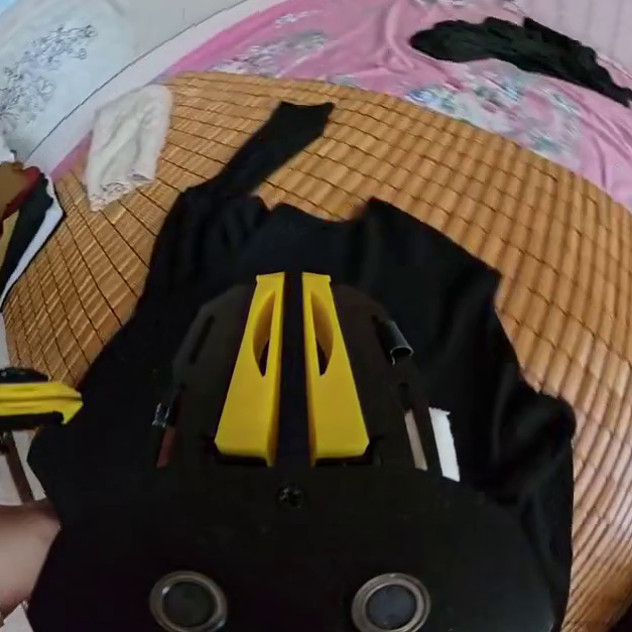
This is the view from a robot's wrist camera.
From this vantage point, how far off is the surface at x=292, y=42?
About 49.7 cm
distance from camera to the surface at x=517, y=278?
About 23.6 cm
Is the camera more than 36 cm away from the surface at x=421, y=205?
No
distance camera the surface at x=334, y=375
About 7.7 cm
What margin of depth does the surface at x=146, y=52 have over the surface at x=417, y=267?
About 22.6 cm
